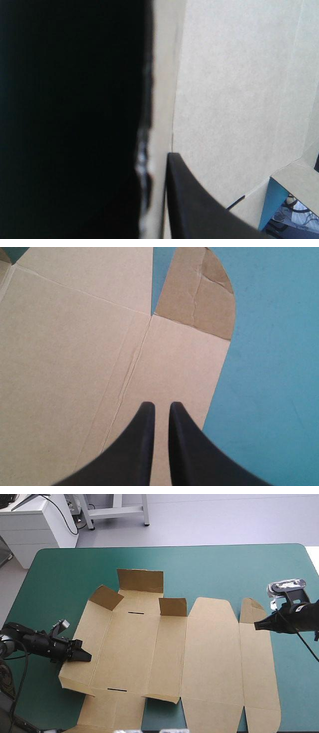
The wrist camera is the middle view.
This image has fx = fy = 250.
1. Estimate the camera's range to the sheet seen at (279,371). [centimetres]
28.8
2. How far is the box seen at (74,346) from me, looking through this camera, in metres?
0.298
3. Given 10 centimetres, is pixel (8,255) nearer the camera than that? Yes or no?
no
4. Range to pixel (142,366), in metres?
0.293
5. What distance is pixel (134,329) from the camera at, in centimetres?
29.9
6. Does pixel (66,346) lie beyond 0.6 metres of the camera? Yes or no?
no
